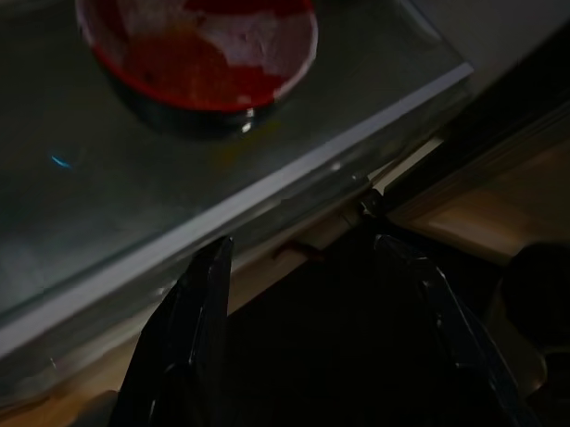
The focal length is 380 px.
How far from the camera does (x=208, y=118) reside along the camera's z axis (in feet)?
0.744

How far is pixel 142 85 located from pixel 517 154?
0.421 meters

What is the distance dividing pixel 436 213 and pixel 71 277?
59.5cm

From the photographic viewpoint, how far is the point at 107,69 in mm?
209

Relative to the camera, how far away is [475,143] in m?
0.482

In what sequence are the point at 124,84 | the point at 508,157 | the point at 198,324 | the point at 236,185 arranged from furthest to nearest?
the point at 508,157 → the point at 236,185 → the point at 124,84 → the point at 198,324

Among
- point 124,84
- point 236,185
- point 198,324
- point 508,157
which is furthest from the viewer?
point 508,157

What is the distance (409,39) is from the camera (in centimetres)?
40.7

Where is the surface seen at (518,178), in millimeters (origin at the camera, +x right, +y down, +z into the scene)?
(301, -45, 483)

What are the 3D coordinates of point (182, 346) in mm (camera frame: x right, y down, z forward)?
(-19, 25, 69)

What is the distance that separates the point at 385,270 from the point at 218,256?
43mm

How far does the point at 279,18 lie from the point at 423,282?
24.6cm

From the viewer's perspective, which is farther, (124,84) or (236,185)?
(236,185)

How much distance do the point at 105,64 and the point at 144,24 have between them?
8.8 centimetres

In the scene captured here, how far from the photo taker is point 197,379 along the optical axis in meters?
0.068

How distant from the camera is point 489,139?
455 millimetres

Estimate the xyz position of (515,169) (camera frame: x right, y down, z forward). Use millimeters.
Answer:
(289, -54, 469)

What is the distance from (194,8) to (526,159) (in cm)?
39.8

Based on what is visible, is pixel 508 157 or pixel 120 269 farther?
pixel 508 157

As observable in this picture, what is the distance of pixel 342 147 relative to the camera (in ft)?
1.123

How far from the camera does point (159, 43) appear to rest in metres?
0.276

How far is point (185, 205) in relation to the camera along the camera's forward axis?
0.282 m
